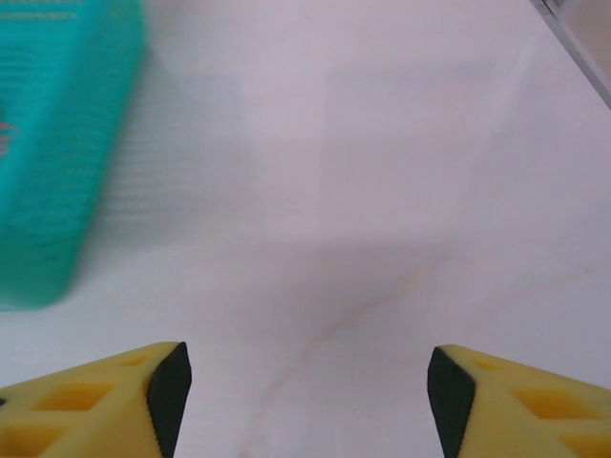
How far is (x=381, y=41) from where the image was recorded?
0.362 metres

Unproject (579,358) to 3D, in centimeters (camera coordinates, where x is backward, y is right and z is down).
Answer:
(-20.9, 15.5, 7.3)

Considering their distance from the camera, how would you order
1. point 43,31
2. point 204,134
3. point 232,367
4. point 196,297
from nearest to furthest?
point 232,367 → point 196,297 → point 204,134 → point 43,31

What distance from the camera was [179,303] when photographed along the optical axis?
8.86 inches

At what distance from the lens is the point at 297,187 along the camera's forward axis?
0.271 metres

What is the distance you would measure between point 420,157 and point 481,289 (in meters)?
0.109

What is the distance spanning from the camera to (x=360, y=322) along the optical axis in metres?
0.220

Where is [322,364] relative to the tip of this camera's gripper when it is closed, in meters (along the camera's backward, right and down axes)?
(-0.113, 0.009, 0.041)

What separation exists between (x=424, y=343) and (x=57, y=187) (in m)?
0.215

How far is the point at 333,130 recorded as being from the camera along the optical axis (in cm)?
30.0

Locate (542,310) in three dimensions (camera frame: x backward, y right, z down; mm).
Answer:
(-223, 143, 49)

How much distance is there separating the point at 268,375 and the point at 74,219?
0.478ft

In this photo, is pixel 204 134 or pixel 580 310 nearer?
pixel 580 310

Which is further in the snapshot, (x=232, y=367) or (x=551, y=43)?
(x=551, y=43)

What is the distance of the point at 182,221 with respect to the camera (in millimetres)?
255

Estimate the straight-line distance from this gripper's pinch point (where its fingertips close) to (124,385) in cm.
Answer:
4.3

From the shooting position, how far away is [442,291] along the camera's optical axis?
229mm

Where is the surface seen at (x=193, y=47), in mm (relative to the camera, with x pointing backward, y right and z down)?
(-357, -106, -174)

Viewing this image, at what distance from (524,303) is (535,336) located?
0.020 metres

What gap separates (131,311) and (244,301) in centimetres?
6.8

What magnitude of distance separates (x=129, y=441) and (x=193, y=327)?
0.156 m

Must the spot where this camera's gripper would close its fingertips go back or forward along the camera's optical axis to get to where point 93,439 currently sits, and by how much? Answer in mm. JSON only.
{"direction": "back", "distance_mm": 38}

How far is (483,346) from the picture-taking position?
0.212 meters

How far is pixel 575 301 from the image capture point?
226mm

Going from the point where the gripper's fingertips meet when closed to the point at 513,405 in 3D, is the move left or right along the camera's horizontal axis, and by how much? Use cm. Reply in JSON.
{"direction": "right", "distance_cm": 3.5}

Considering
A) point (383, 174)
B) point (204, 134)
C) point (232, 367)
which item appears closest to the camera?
point (232, 367)

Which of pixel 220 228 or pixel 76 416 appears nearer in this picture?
pixel 76 416
